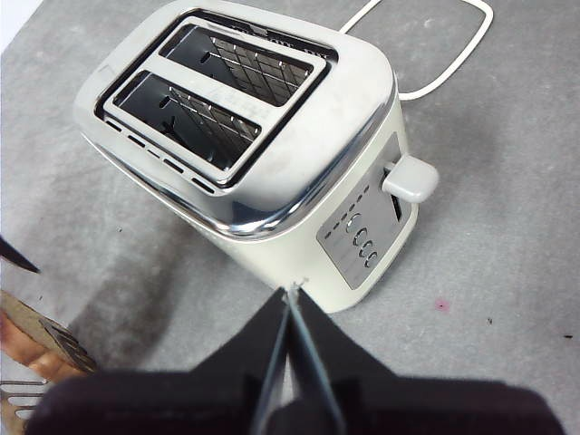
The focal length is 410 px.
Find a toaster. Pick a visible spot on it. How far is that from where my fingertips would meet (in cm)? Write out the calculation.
Where the fingertips would meet: at (296, 295), depth ≈ 13.4 cm
Toaster: at (271, 136), depth ≈ 24.3 cm
Forward = object depth - fingertip depth = 24.3 - 13.4 = 10.9 cm
Right of the fingertips ≈ -1.5 cm
Down from the fingertips ≈ -7.3 cm
Total distance = √(forward² + right² + down²) = √(10.9² + (-1.5)² + (-7.3)²) = 13.2 cm
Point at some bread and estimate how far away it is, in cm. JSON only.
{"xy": [27, 341], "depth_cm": 30.7}
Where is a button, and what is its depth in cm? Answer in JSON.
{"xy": [354, 223], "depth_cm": 26.3}
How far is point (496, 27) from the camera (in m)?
0.458
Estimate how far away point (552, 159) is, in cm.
36.8
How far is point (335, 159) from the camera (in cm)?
22.5
